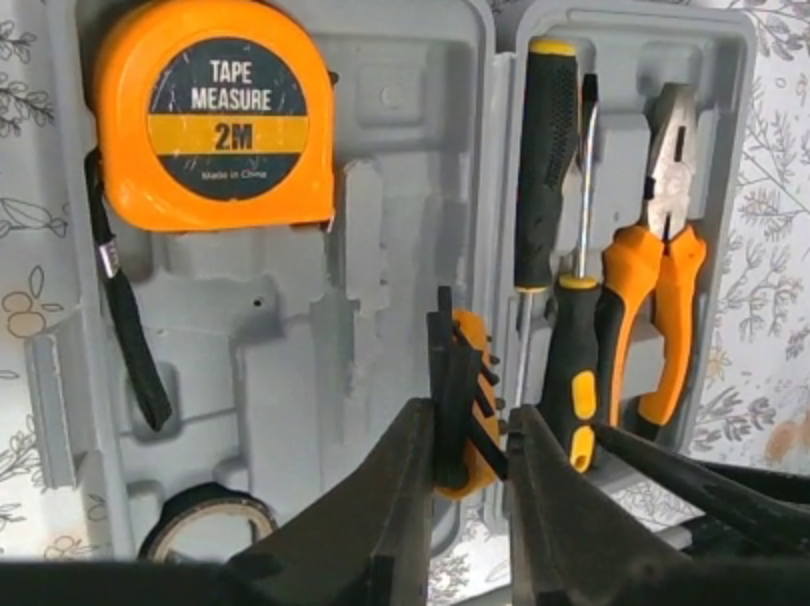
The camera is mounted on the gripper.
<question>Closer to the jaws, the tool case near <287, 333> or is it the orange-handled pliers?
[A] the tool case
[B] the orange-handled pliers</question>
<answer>[A]</answer>
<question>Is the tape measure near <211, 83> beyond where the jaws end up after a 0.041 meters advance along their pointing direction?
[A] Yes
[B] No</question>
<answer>[A]</answer>
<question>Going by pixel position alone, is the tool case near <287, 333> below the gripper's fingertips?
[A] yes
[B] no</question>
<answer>[B]</answer>
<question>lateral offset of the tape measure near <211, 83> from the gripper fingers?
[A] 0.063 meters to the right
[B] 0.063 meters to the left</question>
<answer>[B]</answer>
